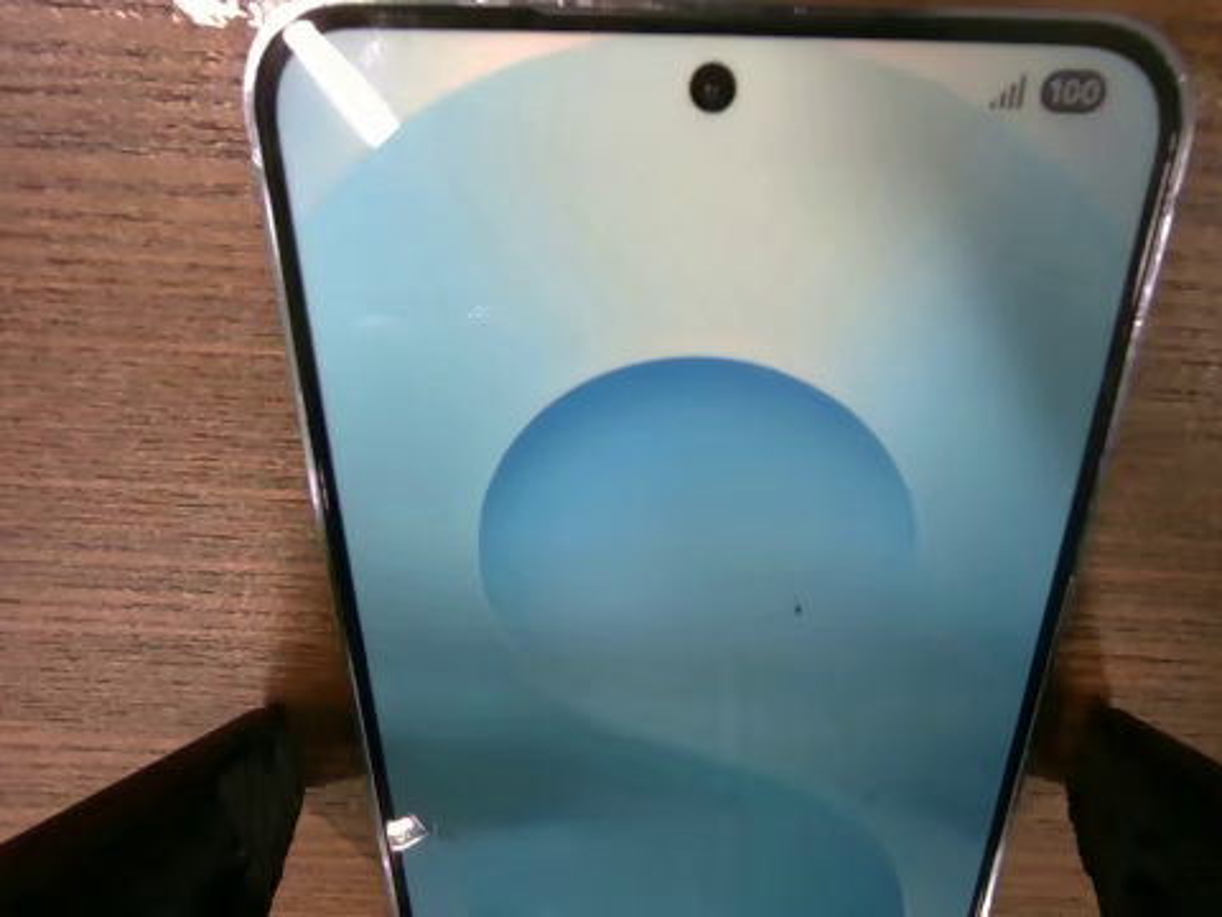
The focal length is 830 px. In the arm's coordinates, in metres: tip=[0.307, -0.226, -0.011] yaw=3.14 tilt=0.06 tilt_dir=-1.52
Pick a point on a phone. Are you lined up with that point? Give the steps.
Phone: at (719, 258)
Where the gripper would land: (689, 750)
Error right in the image ≈ 0.003 m
Error up in the image ≈ 0.056 m
Image right, in the arm's axes = (cos(yaw), sin(yaw)) = (cos(3.14), sin(3.14)) = (-1.000, 0.002)
Image up, in the arm's axes = (-sin(yaw), cos(yaw)) = (-0.002, -1.000)
Move = error right · image right + error up · image up = 0.003 · (-1.000, 0.002) + 0.056 · (-0.002, -1.000) = (-0.003, -0.056) m
New position = tip + move = (0.307, -0.226) + (-0.003, -0.056) = (0.304, -0.282) m
Length of the move = √((-0.003)² + (-0.056)²) = 0.056 m
Lined up (within 0.02 m)? 0.056 ≥ 0.02, so no
